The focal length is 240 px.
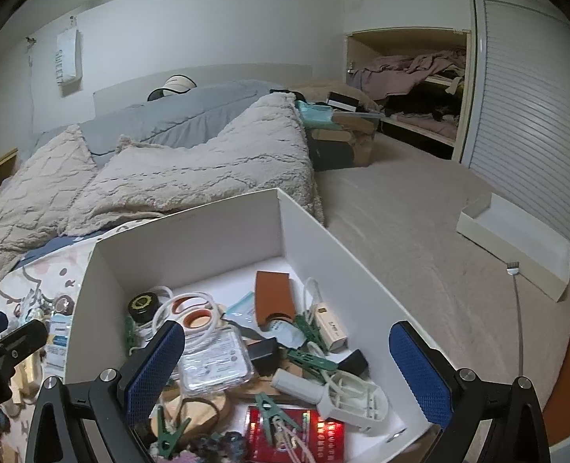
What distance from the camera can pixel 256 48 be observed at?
0.981m

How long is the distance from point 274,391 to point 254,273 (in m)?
0.189

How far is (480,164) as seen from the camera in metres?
0.695

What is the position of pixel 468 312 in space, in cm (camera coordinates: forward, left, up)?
(27.8, -28.0, -11.6)

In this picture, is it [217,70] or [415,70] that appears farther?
[217,70]

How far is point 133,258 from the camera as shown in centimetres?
27.8

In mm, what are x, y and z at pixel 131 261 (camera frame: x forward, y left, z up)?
(278, 206, -36)

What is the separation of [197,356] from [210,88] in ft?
3.040

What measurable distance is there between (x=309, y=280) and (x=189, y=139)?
2.326 ft

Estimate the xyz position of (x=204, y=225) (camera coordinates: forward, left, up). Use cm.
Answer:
(30.6, 10.5, 0.9)

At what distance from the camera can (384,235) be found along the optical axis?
17.70 inches

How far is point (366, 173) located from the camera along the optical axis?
0.717m

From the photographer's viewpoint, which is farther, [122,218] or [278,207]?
[122,218]

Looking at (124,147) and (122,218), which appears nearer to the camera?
(122,218)

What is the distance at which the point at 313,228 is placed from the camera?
25.8 centimetres

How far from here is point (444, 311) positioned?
28.8cm

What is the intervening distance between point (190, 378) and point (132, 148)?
771 mm

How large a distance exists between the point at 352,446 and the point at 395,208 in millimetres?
502

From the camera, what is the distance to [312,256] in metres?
0.277

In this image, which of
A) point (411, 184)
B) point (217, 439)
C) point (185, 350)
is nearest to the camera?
point (217, 439)

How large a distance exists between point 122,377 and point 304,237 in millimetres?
243

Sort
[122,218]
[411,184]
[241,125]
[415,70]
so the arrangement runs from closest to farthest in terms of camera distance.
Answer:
[122,218] → [241,125] → [411,184] → [415,70]

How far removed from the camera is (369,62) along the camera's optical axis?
109.0cm
